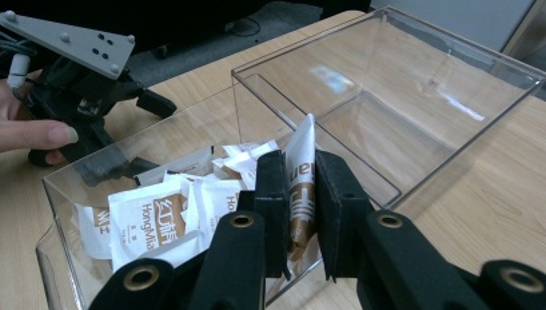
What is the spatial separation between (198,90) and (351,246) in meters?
0.356

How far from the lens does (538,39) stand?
1.367 meters

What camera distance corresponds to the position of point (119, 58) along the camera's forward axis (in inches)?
9.27

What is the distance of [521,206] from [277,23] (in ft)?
5.673

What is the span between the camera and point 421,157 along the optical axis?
309 mm

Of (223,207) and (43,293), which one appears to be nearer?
(223,207)

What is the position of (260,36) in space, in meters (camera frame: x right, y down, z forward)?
(-0.069, -0.681, 1.671)

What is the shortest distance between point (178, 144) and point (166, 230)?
0.248ft

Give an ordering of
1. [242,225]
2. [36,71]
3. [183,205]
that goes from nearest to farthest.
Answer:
[242,225] < [183,205] < [36,71]

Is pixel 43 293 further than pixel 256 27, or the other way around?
pixel 256 27

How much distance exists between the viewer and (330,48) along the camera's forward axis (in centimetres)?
28.3

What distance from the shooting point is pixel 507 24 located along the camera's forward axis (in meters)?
1.173

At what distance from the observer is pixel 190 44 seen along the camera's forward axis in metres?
1.628

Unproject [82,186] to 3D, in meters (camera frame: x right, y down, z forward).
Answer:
(-0.132, 0.022, 0.200)

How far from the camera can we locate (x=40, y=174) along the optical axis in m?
0.306

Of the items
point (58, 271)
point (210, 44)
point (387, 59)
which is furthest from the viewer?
point (210, 44)

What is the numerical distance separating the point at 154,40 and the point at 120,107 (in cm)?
130.0

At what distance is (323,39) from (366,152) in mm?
127

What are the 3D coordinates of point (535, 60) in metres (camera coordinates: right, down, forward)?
(1.310, -0.469, 1.437)

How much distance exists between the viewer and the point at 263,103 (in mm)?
206

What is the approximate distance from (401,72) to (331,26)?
22.8 cm

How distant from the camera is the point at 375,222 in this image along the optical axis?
6.9 cm
